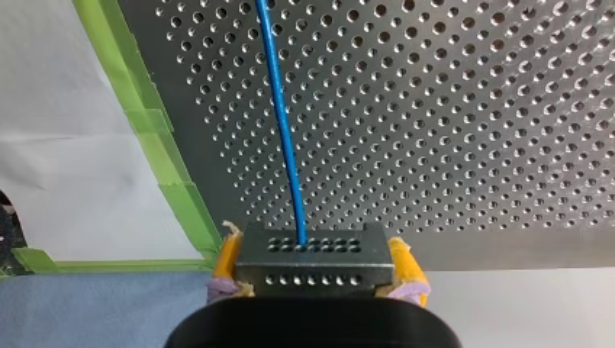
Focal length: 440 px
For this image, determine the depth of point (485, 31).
Around 319 millimeters.
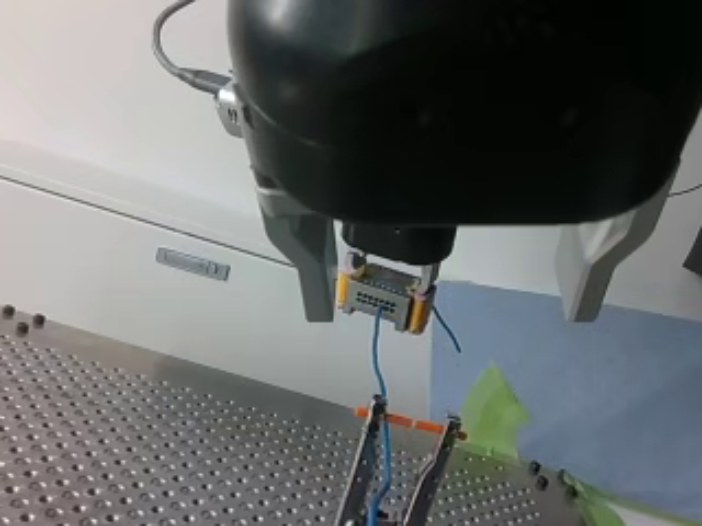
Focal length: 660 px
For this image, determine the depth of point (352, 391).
Around 1141 millimeters.
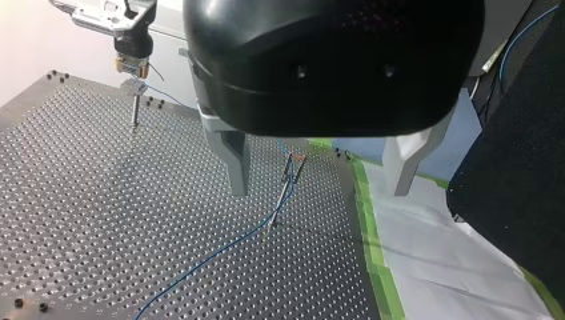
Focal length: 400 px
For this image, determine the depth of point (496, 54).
Around 1448 millimeters.
